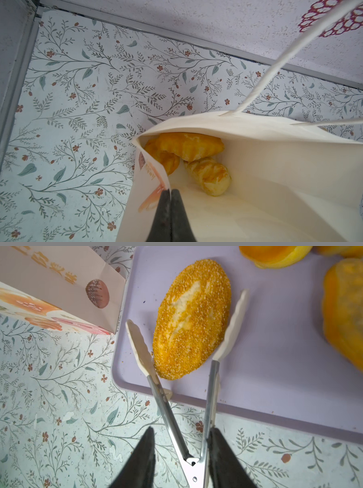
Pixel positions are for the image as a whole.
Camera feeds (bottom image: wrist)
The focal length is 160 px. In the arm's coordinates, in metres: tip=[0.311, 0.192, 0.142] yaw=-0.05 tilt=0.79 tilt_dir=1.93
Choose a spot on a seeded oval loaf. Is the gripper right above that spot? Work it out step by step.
Seeded oval loaf: at (192, 319)
Where the gripper would land: (214, 411)
Gap right in the image ~ -0.011 m
Gap up in the image ~ 0.101 m
Image right, in the arm's axes = (cos(yaw), sin(yaw)) = (cos(-0.05), sin(-0.05)) = (0.999, -0.050)
Image up, in the arm's axes = (-sin(yaw), cos(yaw)) = (0.050, 0.999)
Move = gap right * image right + gap up * image up = -0.011 * (0.999, -0.050) + 0.101 * (0.050, 0.999) = (-0.006, 0.101) m
Goal = tip + move = (0.311, 0.192) + (-0.006, 0.101) = (0.305, 0.293) m
Length of the move = sqrt((-0.006)**2 + 0.101**2) = 0.101 m
Lined up (within 0.02 m)? 0.101 >= 0.02, so no
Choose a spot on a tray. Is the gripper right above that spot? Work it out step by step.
Tray: at (286, 334)
Where the gripper would land: (214, 411)
Gap right in the image ~ 0.094 m
Gap up in the image ~ 0.089 m
Image right, in the arm's axes = (cos(yaw), sin(yaw)) = (cos(-0.05), sin(-0.05)) = (0.999, -0.050)
Image up, in the arm's axes = (-sin(yaw), cos(yaw)) = (0.050, 0.999)
Move = gap right * image right + gap up * image up = 0.094 * (0.999, -0.050) + 0.089 * (0.050, 0.999) = (0.098, 0.084) m
Goal = tip + move = (0.311, 0.192) + (0.098, 0.084) = (0.409, 0.276) m
Length of the move = sqrt(0.098**2 + 0.084**2) = 0.129 m
Lined up (within 0.02 m)? 0.129 >= 0.02, so no
